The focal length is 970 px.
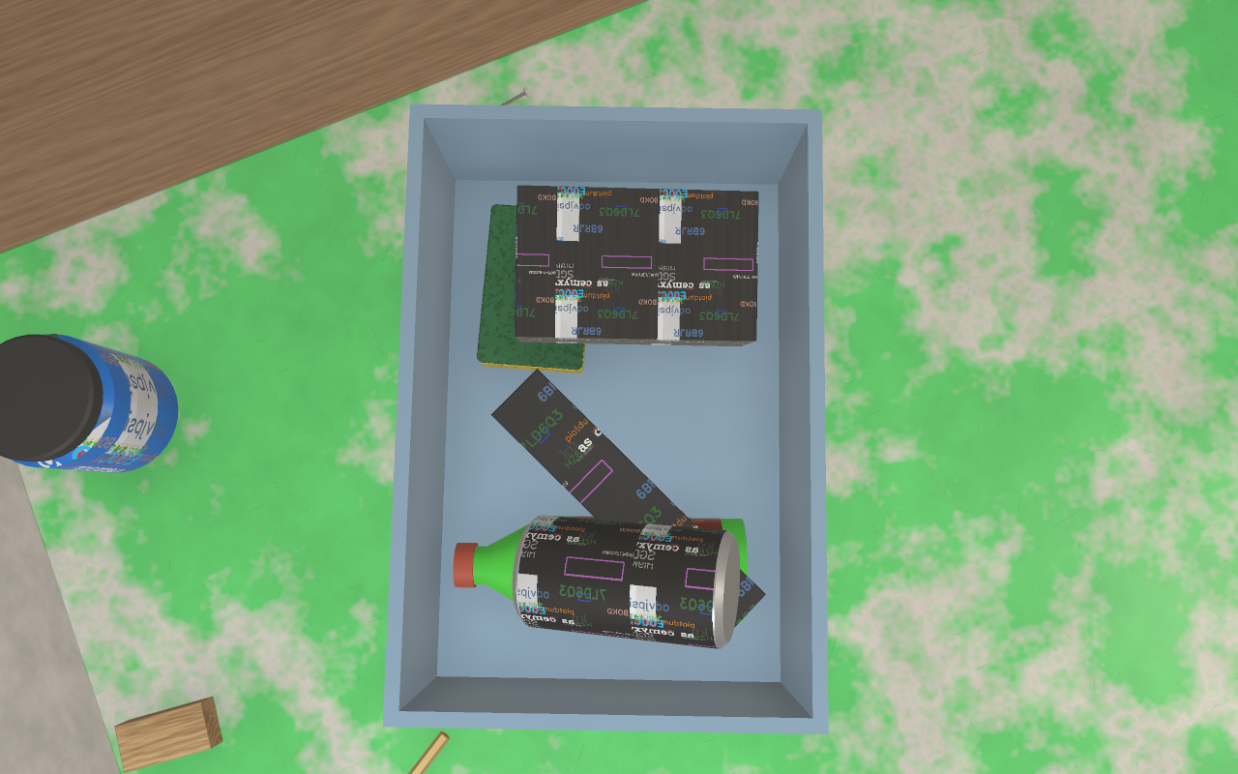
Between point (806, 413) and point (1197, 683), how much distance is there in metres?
0.360

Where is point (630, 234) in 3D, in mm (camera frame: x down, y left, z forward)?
(-99, -7, 630)

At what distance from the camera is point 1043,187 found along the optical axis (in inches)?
28.71

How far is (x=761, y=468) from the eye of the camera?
2.301 feet

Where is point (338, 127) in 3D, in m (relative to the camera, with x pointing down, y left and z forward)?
(-0.197, 0.213, 0.737)

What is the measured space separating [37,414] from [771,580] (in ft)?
1.607

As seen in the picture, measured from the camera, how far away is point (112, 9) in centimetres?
157.5

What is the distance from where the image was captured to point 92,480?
2.313 ft

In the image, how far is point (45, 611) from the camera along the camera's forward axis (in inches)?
44.16

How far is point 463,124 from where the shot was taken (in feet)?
2.039

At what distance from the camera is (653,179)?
0.720m

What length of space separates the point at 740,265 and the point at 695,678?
290 millimetres

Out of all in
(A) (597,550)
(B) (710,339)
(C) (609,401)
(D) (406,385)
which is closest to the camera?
(A) (597,550)

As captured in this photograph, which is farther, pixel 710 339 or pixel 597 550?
pixel 710 339

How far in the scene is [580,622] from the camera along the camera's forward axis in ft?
1.802

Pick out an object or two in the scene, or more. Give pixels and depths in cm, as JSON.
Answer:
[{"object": "can", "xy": [628, 580], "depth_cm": 53.4}, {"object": "jar", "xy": [81, 405], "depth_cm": 59.6}]

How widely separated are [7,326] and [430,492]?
0.353 meters

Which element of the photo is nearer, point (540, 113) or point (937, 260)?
point (540, 113)
